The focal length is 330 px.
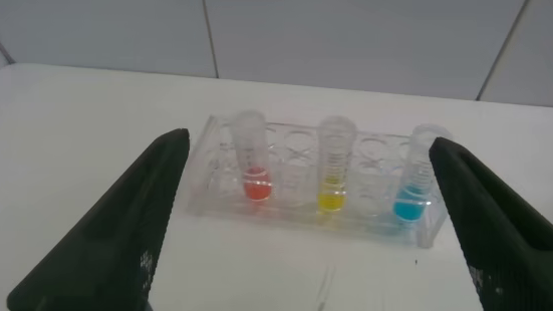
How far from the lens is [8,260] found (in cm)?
32.0

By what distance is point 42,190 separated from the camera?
14.96 inches

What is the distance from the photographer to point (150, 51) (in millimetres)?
520

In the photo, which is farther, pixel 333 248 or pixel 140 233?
pixel 333 248

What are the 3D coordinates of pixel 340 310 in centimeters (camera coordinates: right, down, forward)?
(5.6, 13.4, 28.0)

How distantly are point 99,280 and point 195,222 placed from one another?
0.945 ft

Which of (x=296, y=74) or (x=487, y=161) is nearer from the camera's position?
(x=487, y=161)

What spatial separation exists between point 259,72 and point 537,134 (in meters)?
0.396

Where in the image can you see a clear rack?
(308, 207)

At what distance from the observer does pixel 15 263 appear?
0.318 m

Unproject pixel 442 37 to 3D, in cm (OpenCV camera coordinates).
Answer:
(21.6, -15.3, 41.9)

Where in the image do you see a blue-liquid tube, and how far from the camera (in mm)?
(417, 178), 275 mm

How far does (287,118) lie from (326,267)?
221 mm

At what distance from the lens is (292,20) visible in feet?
1.451

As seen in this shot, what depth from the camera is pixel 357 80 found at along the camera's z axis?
1.593ft

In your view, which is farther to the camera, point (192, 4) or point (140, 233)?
point (192, 4)

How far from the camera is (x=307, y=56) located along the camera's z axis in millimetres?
474

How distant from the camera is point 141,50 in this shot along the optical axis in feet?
1.712

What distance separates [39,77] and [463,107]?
669 millimetres
